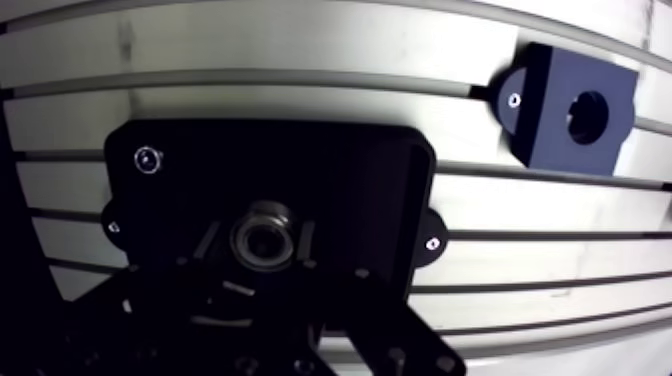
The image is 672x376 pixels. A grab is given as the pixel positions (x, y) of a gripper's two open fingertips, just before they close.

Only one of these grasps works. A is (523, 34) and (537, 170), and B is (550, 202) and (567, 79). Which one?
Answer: A

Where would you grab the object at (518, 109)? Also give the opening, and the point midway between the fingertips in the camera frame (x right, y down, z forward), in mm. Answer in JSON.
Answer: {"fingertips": [[512, 166], [537, 30]], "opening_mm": 88, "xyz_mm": [118, -59, 206]}

